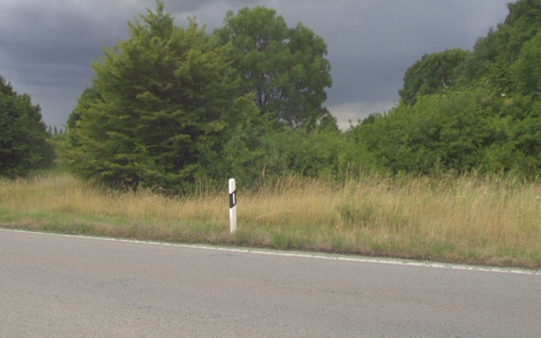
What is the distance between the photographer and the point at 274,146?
58.7 feet

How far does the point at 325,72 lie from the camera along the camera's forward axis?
24.7 metres

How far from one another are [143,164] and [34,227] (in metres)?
7.00

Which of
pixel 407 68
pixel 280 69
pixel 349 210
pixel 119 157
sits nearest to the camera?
pixel 349 210

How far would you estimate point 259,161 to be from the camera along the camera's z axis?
17.1 meters

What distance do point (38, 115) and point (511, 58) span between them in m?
54.2

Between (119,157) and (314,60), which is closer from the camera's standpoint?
(119,157)

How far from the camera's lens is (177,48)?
1897cm

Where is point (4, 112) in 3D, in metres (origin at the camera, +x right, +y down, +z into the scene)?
(-15.92, -3.29, 30.93)

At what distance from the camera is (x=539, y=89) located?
22.0m

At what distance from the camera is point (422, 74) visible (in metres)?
43.5

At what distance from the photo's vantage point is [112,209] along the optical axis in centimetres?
1484

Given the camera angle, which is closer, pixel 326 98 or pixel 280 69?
pixel 280 69

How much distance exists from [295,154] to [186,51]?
17.0 feet

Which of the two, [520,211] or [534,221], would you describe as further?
[520,211]

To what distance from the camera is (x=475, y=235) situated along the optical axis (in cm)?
1008

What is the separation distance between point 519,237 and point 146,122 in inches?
457

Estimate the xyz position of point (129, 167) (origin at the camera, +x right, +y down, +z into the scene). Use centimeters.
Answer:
(-458, -4, 1729)

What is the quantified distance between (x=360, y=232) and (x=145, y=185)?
8720 millimetres

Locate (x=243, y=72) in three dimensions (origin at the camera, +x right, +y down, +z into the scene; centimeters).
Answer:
(-122, -416, 2386)

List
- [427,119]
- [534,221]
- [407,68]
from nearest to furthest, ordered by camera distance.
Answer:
[534,221] < [427,119] < [407,68]

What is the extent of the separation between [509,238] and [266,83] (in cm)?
1471

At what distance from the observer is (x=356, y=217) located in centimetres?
1112
